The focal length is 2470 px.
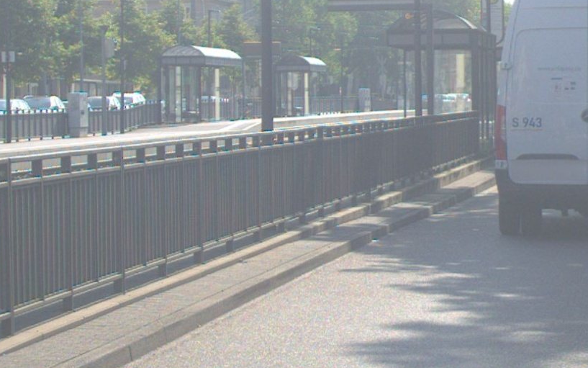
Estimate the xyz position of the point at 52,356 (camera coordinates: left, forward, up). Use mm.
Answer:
(1258, 12911, -896)

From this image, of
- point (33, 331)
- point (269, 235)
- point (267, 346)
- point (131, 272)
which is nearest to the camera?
point (33, 331)

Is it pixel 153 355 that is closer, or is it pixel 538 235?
pixel 153 355

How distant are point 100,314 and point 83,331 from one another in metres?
0.87

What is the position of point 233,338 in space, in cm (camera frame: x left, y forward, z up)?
(37, 1506, -93)

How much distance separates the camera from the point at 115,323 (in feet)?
48.2

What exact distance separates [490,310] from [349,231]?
757cm

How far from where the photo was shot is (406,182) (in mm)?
31690

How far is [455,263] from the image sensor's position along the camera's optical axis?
21.7 metres

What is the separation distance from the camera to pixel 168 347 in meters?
14.0

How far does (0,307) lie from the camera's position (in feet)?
42.1

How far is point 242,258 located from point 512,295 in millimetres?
2366

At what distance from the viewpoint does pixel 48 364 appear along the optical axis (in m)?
12.5

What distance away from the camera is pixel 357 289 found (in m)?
18.8

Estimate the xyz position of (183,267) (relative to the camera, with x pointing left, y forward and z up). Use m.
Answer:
(0.79, 17.67, -0.59)

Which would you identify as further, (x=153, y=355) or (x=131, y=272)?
(x=131, y=272)

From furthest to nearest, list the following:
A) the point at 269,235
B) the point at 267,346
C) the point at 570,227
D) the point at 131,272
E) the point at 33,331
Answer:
the point at 570,227 → the point at 269,235 → the point at 131,272 → the point at 267,346 → the point at 33,331

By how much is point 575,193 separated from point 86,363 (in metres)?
13.1

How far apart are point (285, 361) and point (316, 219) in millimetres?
11357

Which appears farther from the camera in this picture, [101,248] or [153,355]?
[101,248]

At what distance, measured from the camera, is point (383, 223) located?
85.9 ft

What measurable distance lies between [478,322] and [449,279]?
12.1 feet

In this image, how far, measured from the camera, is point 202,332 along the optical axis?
1501 cm
